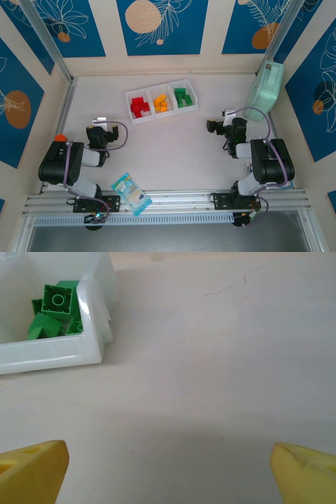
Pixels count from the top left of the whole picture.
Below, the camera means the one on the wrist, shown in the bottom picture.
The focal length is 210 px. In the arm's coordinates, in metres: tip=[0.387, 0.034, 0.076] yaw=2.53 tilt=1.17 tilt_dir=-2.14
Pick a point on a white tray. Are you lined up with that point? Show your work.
White tray: at (50, 352)
Going straight down, the gripper lands at: (179, 484)
Error right in the image ≈ -0.122 m
Error up in the image ≈ 0.113 m
Image right, in the arm's axes = (cos(yaw), sin(yaw)) = (cos(2.53), sin(2.53)) = (-0.819, 0.574)
Image up, in the arm's axes = (-sin(yaw), cos(yaw)) = (-0.574, -0.819)
Move = error right × image right + error up × image up = -0.122 × (-0.819, 0.574) + 0.113 × (-0.574, -0.819) = (0.035, -0.163) m
Goal = tip + move = (0.387, 0.034) + (0.035, -0.163) = (0.422, -0.129) m
Length of the move = √(0.035² + (-0.163)²) = 0.167 m
Lined up (within 0.02 m)? 0.167 ≥ 0.02, so no
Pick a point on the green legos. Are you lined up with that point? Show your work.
Green legos: at (55, 302)
Going straight down, the gripper lands at: (179, 484)
Error right in the image ≈ -0.141 m
Error up in the image ≈ 0.194 m
Image right, in the arm's axes = (cos(yaw), sin(yaw)) = (cos(2.53), sin(2.53)) = (-0.819, 0.574)
Image up, in the arm's axes = (-sin(yaw), cos(yaw)) = (-0.574, -0.819)
Move = error right × image right + error up × image up = -0.141 × (-0.819, 0.574) + 0.194 × (-0.574, -0.819) = (0.004, -0.240) m
Goal = tip + move = (0.387, 0.034) + (0.004, -0.240) = (0.391, -0.206) m
Length of the move = √(0.004² + (-0.240)²) = 0.240 m
Lined up (within 0.02 m)? 0.240 ≥ 0.02, so no
